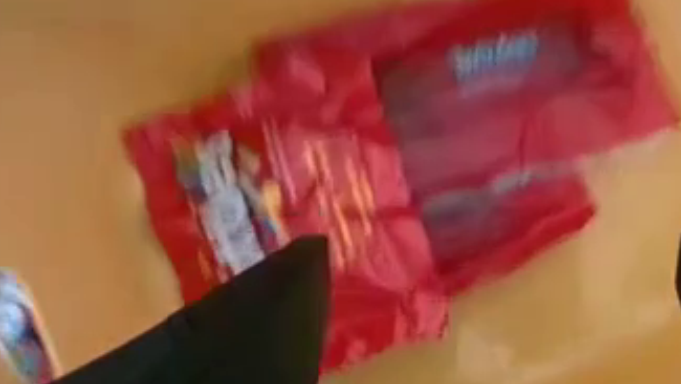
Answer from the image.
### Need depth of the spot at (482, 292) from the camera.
7.6 inches

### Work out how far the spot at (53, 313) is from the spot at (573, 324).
5.2 inches

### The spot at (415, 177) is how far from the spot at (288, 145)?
1.5 inches

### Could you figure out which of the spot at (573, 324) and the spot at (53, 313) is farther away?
the spot at (573, 324)

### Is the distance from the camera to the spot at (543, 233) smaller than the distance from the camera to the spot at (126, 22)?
no

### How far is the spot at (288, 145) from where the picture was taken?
7.1 inches

